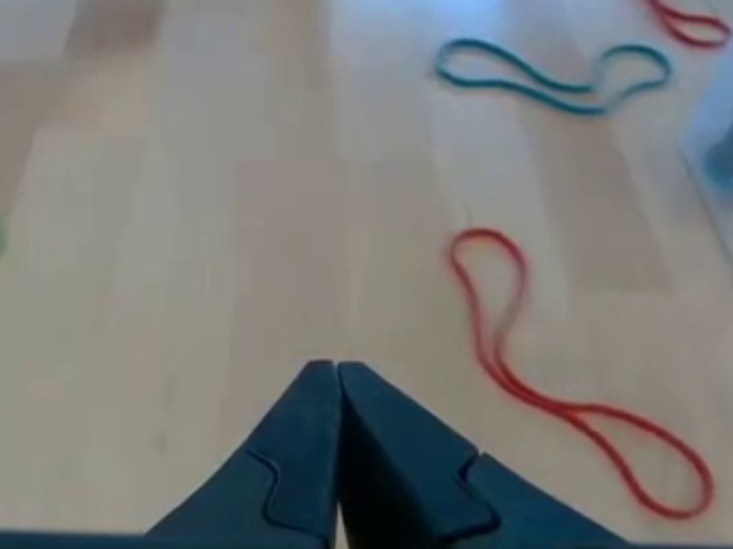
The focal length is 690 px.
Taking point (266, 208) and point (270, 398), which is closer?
point (270, 398)

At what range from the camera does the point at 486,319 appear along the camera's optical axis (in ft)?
0.934

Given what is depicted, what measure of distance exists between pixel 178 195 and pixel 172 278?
45 mm

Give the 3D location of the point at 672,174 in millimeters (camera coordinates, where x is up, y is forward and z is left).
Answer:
(48, 360, -144)

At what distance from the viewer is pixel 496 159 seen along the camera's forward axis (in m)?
0.344

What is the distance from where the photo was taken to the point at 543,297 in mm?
296

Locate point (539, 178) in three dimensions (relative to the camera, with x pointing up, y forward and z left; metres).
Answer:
(0.045, 0.341, -0.079)

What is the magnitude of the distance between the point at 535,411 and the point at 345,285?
8.4cm

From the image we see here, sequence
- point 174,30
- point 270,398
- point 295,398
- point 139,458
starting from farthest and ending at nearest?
point 174,30 > point 270,398 > point 139,458 > point 295,398

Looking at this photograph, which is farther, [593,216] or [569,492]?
[593,216]

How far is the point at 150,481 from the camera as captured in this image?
0.217 m

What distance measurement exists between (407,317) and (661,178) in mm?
160

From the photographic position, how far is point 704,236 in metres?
0.337

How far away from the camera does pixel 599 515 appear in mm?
244

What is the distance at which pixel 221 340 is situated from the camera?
0.833 ft

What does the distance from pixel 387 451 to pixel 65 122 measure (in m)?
0.285

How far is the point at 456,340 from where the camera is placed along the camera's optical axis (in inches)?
10.83

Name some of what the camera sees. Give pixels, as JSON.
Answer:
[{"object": "long red band", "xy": [565, 411]}]
